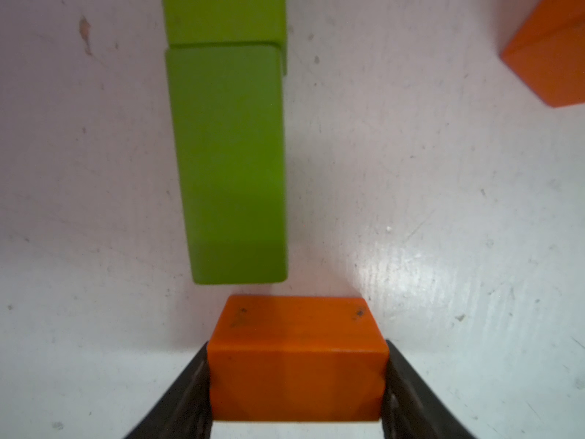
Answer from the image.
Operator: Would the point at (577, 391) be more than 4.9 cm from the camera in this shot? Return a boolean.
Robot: true
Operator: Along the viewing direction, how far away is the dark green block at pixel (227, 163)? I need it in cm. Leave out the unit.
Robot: 6.6
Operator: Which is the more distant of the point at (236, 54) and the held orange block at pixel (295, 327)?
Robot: held orange block at pixel (295, 327)
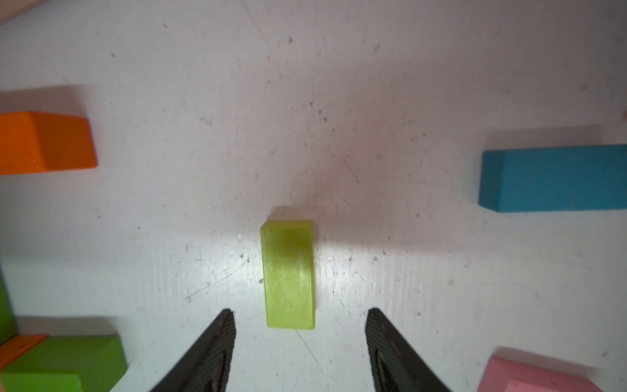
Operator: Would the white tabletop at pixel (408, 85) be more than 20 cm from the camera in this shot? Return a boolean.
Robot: false
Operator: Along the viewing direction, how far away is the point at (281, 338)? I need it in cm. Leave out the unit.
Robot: 15.4
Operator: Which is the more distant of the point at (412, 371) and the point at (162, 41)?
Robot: point at (162, 41)
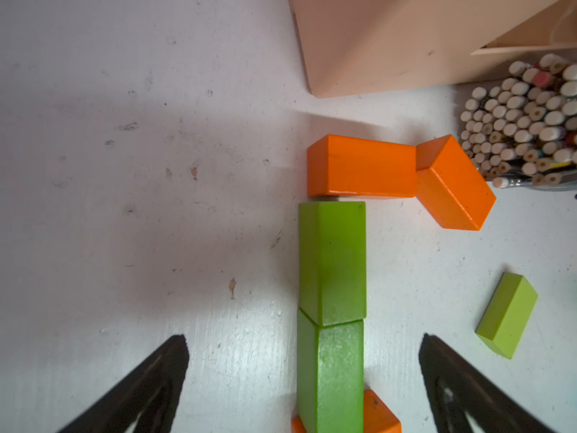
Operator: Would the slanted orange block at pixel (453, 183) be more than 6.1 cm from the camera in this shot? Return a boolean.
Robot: true
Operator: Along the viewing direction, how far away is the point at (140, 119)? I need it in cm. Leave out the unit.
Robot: 12.4
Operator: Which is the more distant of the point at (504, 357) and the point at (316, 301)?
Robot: point at (504, 357)
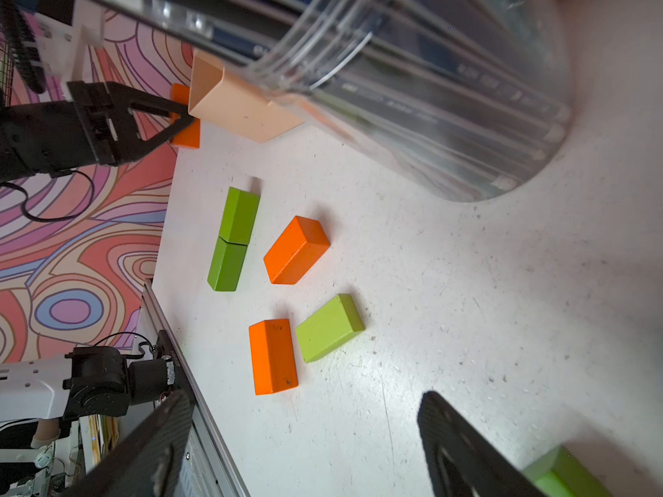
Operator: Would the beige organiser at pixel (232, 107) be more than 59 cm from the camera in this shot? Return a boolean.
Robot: false
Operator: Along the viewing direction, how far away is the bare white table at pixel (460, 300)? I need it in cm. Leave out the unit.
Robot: 17.5
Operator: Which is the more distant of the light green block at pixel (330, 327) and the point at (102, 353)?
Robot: point at (102, 353)
